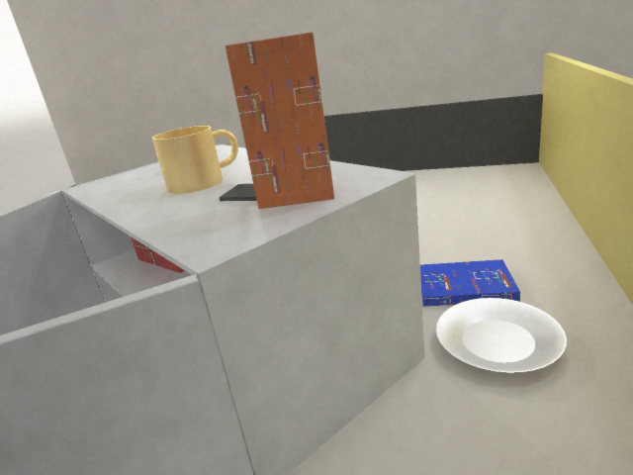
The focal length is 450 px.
Query: I'd like the distance from the camera to the box at <282, 119>.
[a] 0.723 m [b] 0.484 m
Result: b
Query: How far off is the box at <282, 119> from the plate at <500, 334>?
[a] 0.703 m [b] 0.482 m [c] 0.330 m
Result: b
Query: Which has more distance from the camera: the surface at <523, 269> or the plate at <500, 334>?
[a] the surface at <523, 269> [b] the plate at <500, 334>
Result: a
Query: If I'm looking through this camera, how far away is the book at <466, 282>?
[a] 1.369 m [b] 0.823 m
Result: b
Query: Work out how far the mug at <192, 157> is from the camera's viewpoint.
[a] 0.615 m [b] 1.052 m
Result: a
Query: Find which of the surface at <180, 460> and the surface at <616, 147> lies farther from the camera.
[a] the surface at <180, 460> [b] the surface at <616, 147>
Result: b
Query: The surface at <71, 426> and the surface at <310, 149>: how much farther off is the second one?
[a] 0.083 m [b] 0.120 m
Result: b
Query: What's the z-distance of the surface at <258, 108> from the camera?
[a] 0.275 m [b] 0.480 m
Result: b
